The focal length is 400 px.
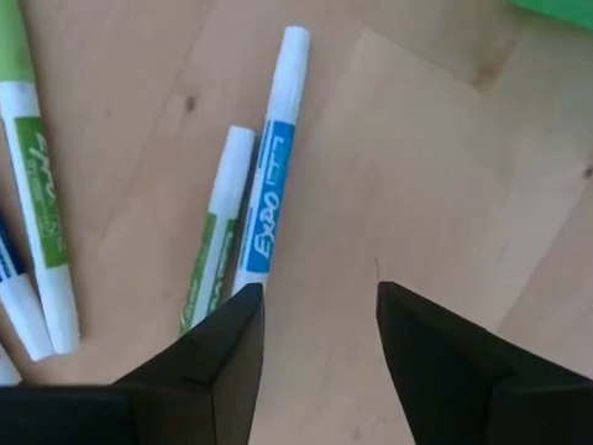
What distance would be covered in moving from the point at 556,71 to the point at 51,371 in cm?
19.2

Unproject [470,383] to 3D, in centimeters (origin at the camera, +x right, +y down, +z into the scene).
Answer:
(2.7, 2.5, 6.3)

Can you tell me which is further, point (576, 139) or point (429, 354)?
point (576, 139)

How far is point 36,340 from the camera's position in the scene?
0.124 m

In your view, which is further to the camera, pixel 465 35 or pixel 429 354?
pixel 465 35

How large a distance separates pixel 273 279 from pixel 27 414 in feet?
0.320

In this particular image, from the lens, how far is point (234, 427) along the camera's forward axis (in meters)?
0.071

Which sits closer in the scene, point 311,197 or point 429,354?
point 429,354

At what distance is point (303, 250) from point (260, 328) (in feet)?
0.137

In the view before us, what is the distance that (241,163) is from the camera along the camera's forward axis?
0.124 m

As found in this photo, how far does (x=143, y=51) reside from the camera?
12.0 centimetres

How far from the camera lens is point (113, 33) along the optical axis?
119 millimetres

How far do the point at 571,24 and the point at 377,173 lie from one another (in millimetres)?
76

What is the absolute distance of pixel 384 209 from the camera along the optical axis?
0.132 metres

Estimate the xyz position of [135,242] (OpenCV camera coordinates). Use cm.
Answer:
(-5.2, 0.7, 12.6)

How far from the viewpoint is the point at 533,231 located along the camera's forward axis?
137 millimetres

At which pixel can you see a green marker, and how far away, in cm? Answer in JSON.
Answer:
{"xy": [211, 235], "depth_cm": 12.3}

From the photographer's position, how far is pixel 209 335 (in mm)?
74
